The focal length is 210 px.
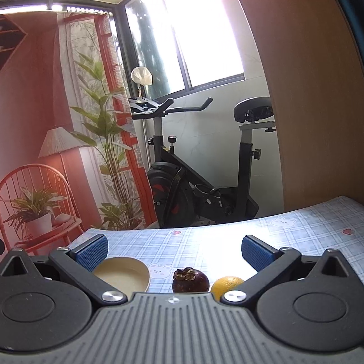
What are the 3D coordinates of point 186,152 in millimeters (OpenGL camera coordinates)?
(35, 223, -1546)

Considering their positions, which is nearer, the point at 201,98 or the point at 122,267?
the point at 122,267

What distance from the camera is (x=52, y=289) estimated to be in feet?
0.168

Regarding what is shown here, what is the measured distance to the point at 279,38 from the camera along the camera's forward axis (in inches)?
17.89

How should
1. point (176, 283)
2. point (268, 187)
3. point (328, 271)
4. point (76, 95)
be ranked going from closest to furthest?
1. point (328, 271)
2. point (176, 283)
3. point (76, 95)
4. point (268, 187)

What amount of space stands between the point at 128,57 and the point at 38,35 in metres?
1.050

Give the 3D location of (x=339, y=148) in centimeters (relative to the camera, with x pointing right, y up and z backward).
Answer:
(44.7, 9.6, -46.8)

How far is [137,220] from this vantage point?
1.245 meters

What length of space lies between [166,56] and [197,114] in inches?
25.41

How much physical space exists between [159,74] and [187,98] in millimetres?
464

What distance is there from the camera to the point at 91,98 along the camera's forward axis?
101.3cm

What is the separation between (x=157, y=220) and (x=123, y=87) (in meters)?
0.880

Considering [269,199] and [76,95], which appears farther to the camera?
[269,199]

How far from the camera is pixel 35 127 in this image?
0.778 metres

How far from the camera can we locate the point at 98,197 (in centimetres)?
105.7

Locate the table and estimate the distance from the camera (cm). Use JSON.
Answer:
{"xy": [315, 238], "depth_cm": 37.2}

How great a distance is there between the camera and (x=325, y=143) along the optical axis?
0.489m

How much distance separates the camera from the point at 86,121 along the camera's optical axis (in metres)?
0.998
